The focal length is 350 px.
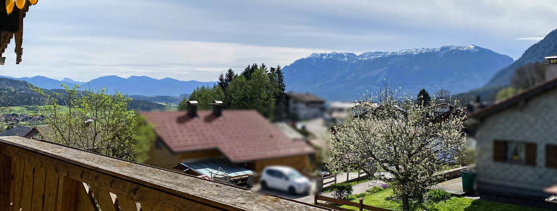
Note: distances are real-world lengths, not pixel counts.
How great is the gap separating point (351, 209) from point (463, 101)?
9307 mm

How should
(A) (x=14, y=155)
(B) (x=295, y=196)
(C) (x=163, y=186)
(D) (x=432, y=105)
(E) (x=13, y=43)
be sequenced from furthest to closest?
1. (D) (x=432, y=105)
2. (E) (x=13, y=43)
3. (A) (x=14, y=155)
4. (C) (x=163, y=186)
5. (B) (x=295, y=196)

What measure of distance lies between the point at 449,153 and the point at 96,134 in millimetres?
14736

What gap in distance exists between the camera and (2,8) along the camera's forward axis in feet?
9.38

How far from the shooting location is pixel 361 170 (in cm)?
1452

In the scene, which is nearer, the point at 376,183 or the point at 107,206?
the point at 107,206

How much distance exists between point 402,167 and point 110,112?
12.9m

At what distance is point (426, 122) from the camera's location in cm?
1193

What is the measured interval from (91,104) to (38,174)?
1579cm

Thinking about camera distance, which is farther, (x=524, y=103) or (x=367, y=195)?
(x=367, y=195)

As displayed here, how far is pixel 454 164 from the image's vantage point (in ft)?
48.3

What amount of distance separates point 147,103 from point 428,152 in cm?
1184

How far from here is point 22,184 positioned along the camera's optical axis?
99.3 inches

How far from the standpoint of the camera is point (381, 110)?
1259 centimetres

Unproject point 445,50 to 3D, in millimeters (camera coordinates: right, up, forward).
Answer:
(836, 276, 1746)

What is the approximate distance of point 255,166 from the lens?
78 cm

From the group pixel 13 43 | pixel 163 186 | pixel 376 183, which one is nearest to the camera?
pixel 163 186

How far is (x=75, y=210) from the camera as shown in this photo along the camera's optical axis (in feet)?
7.14

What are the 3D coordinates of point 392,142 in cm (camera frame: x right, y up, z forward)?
(372, -122, 1144)

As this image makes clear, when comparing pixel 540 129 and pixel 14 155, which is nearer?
pixel 540 129

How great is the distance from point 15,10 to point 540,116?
3555 millimetres

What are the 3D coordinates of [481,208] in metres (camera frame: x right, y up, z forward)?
(6.90, -3.51, 11.90)

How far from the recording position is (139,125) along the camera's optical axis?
1.03 m
